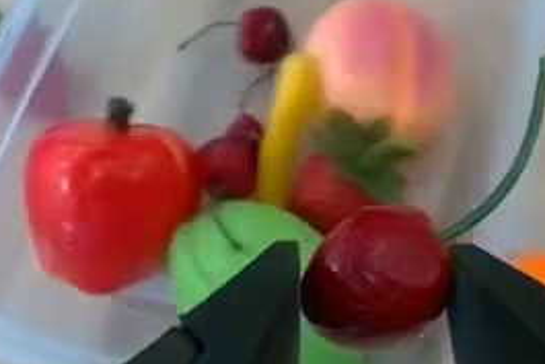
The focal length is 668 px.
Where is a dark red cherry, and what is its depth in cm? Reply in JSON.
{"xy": [369, 268], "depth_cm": 10.0}
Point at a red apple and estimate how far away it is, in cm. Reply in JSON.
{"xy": [95, 198], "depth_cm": 20.4}
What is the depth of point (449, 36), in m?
0.270
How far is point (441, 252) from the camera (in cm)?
10.4
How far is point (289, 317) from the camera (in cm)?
8.4
